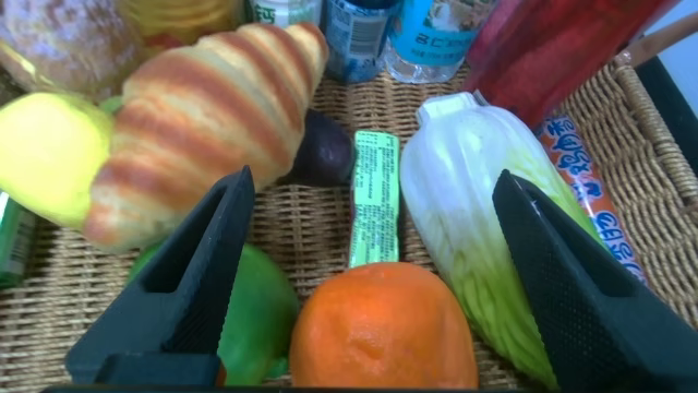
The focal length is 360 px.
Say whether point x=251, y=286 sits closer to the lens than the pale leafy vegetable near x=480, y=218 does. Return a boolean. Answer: True
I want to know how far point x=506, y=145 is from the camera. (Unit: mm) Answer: 175 millimetres
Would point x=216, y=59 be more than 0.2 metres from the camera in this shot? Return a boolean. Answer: False
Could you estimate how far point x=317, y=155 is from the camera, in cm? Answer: 20.6 centimetres
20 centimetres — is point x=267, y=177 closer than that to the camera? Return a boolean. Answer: True
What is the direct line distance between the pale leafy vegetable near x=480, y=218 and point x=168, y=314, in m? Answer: 0.135 metres
